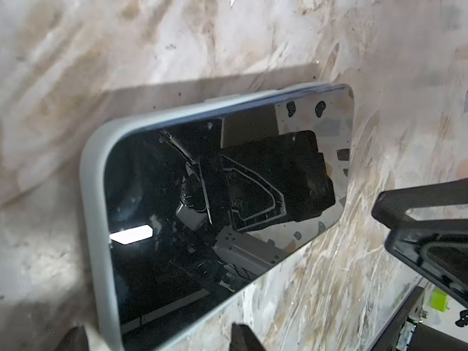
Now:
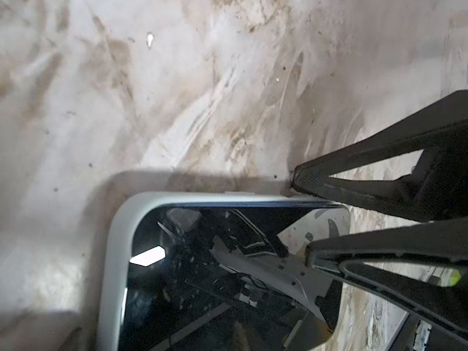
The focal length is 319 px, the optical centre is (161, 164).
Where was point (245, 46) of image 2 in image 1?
[297, 25]
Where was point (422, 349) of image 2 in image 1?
[404, 349]
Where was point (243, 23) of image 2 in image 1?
[298, 5]
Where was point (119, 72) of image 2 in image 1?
[208, 21]
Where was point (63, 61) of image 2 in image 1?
[173, 1]
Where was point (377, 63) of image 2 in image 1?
[394, 70]
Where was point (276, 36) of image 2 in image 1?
[321, 23]
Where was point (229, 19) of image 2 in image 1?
out of view
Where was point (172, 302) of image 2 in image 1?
moved
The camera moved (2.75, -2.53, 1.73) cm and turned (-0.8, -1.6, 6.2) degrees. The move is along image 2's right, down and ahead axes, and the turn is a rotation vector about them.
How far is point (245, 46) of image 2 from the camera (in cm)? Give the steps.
Match in image 1: (297, 25)
Lens distortion: small, but non-square pixels can throw off triangulation
Depth ≈ 13.4 cm
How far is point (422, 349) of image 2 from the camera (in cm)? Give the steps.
Match in image 1: (404, 349)
Lens distortion: small, but non-square pixels can throw off triangulation
Depth ≈ 36.6 cm
